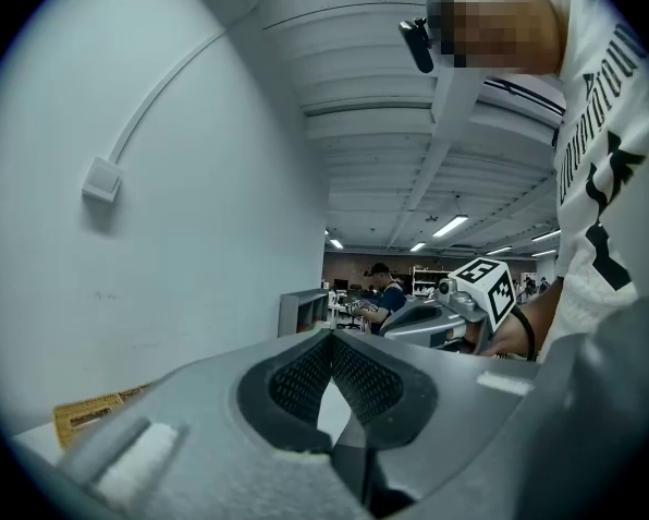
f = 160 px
Input: Camera-to-surface at (340, 354) range (cm)? Return JSON.
Output: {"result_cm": 10.0}
Input: what depth is the surface at (415, 260) at
I need it in cm. Return JSON.
Output: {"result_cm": 528.3}
Input: How far is the surface at (230, 123) from where the picture was taken (cm)? Return JSON.
Output: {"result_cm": 56.5}
Input: At what distance from the camera does the surface at (260, 252) appear (cm)? Return JSON.
Output: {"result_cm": 93.6}
